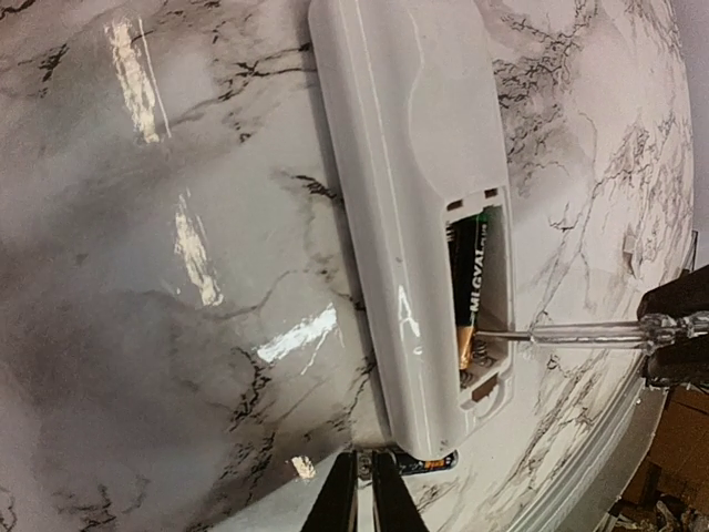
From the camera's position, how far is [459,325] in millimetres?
91

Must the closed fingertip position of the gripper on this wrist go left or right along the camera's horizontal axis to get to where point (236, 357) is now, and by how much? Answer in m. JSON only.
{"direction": "left", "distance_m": 0.029}

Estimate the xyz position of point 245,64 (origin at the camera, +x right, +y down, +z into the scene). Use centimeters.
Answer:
(-2.4, -4.4, 6.8)

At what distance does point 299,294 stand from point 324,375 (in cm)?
2.3

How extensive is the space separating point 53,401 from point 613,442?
1.523 feet

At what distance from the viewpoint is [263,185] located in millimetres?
76

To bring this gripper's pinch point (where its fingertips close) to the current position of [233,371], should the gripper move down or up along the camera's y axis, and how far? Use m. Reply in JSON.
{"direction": "up", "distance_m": 0.031}

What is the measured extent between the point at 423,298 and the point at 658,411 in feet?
2.60

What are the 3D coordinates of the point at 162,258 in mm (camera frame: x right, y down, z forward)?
(-40, -3, 67)

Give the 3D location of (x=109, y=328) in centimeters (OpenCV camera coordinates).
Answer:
(-5.1, 1.1, 6.3)

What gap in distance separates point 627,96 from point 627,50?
39mm

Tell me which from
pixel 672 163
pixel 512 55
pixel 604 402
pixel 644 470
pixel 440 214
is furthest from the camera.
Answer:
pixel 644 470

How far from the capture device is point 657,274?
11.26 inches

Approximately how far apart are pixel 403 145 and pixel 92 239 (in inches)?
2.50

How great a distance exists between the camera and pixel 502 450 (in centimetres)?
16.0

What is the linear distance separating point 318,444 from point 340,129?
3.22 inches

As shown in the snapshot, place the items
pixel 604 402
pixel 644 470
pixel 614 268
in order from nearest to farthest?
pixel 614 268 < pixel 604 402 < pixel 644 470

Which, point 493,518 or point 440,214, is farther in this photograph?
point 493,518

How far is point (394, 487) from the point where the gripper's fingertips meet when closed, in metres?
0.02

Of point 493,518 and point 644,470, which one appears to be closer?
point 493,518

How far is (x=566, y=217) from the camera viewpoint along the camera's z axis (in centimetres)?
15.0

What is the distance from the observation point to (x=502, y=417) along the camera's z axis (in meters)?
0.15

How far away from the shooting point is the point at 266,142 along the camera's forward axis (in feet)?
0.24

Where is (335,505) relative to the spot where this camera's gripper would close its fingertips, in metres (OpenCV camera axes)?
(-0.006, -0.006, -0.027)

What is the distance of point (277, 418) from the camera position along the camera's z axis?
0.09 m

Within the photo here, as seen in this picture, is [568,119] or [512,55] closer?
[512,55]

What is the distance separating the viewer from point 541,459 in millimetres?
196
